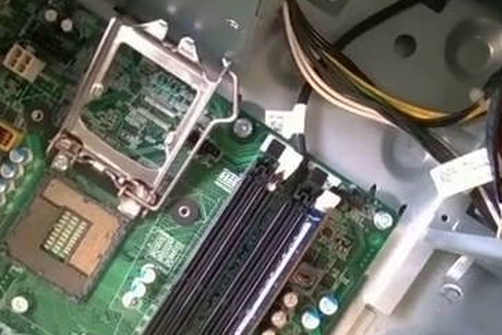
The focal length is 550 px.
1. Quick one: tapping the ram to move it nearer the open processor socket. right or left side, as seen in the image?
right
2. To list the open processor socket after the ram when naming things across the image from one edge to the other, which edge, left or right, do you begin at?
right
